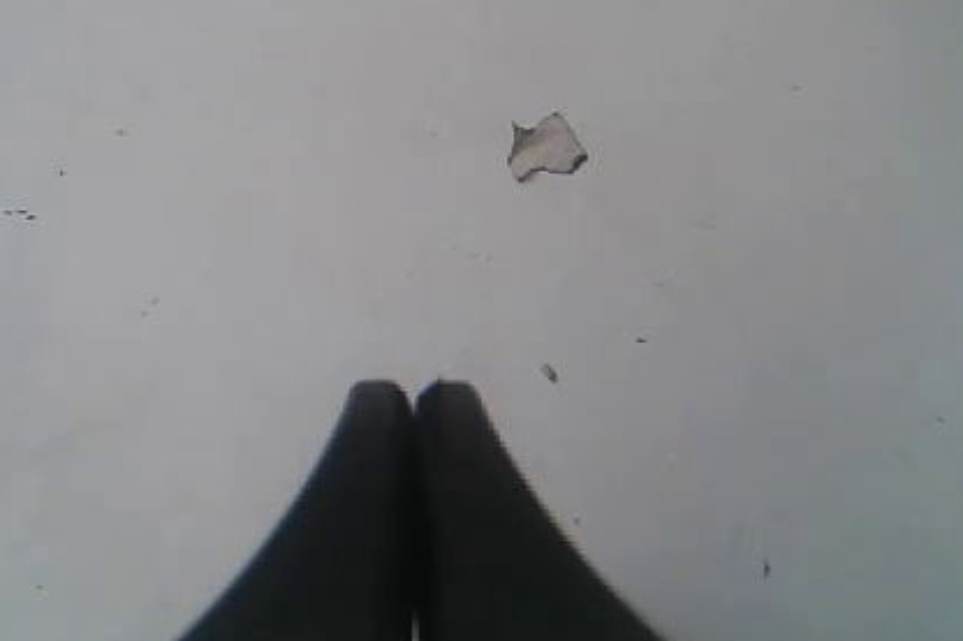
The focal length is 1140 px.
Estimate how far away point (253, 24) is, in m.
0.349
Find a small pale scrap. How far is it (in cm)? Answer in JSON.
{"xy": [547, 149], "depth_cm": 30.5}
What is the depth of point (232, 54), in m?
0.340
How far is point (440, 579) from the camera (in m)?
0.082
